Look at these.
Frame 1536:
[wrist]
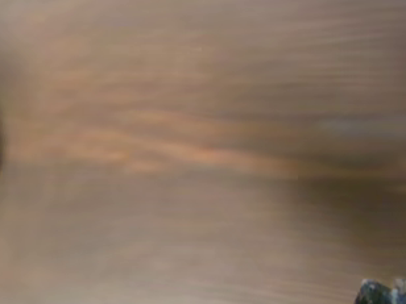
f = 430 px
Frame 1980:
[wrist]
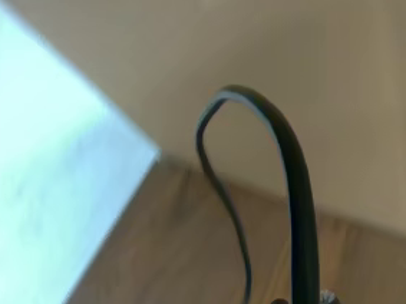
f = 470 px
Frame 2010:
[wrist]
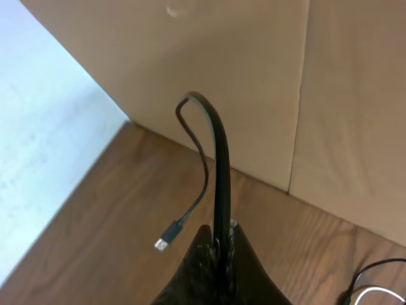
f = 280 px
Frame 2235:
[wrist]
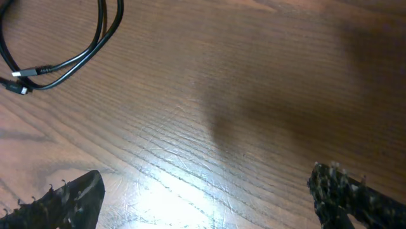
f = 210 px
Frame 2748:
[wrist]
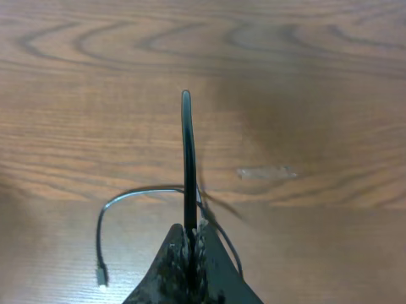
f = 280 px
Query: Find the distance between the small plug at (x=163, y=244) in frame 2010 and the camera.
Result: 50.6 centimetres.
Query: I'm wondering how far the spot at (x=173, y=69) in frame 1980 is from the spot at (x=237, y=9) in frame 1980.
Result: 14.8 centimetres.
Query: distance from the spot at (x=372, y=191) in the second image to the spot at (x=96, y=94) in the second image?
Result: 37.7 centimetres.
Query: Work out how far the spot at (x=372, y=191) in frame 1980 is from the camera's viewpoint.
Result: 46.4 centimetres.
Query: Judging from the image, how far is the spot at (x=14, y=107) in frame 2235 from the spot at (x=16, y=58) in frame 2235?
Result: 5.5 centimetres.
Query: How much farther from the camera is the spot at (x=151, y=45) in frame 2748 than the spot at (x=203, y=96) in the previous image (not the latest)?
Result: 24.9 centimetres.
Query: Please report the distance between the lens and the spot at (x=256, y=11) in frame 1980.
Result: 32.4 centimetres.
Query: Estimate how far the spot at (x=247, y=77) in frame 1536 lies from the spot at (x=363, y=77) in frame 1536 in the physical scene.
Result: 8.1 centimetres.
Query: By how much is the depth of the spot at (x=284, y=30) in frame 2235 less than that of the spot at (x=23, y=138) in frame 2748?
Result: 21.7 centimetres.
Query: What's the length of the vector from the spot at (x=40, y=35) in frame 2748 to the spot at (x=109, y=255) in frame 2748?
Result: 36.1 centimetres.
